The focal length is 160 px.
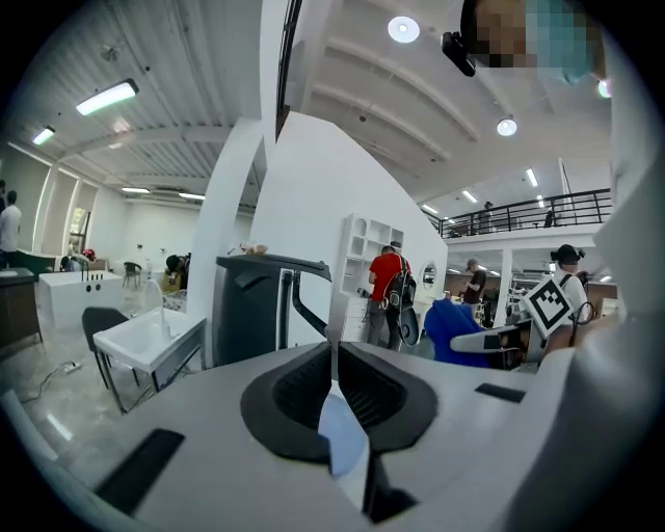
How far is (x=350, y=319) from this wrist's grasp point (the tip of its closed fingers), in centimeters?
179.9

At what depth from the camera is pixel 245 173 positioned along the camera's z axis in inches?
50.01

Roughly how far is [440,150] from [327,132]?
4.920 m

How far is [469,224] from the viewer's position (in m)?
4.368

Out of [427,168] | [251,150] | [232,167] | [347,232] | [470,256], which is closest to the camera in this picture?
[232,167]

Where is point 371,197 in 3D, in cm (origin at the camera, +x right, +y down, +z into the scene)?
(67.3, -116.9, 254.7)

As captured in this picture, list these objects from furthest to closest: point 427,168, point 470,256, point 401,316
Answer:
point 427,168, point 470,256, point 401,316

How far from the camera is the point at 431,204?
19.702 ft

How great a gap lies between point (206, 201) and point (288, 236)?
3.976 ft

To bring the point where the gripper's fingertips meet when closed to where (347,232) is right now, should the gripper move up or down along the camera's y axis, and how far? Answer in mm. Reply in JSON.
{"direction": "up", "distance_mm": 544}

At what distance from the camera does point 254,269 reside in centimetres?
76.3

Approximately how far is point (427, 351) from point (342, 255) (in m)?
2.096

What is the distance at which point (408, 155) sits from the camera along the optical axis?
16.610 feet

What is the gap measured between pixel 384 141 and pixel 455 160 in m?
2.750

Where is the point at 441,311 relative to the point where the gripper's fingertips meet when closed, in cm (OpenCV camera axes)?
(16.9, 2.1, 11.0)

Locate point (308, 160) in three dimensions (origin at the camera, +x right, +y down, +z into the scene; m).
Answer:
(-0.390, -1.681, 2.222)

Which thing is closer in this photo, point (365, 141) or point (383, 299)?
point (383, 299)

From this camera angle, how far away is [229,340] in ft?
2.363

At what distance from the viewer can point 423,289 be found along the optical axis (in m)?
2.901

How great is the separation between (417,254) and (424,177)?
497.4 cm

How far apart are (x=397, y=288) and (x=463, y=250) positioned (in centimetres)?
475.9

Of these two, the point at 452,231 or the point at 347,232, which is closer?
the point at 347,232

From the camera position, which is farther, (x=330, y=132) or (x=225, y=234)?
(x=330, y=132)

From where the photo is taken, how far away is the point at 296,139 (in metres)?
2.163

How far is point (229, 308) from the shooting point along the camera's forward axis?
0.735 meters

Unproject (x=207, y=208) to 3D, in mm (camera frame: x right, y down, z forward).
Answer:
(-1014, -463, 1032)

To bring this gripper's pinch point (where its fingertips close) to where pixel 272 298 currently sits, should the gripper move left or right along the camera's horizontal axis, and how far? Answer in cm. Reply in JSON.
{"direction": "left", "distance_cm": 32.8}
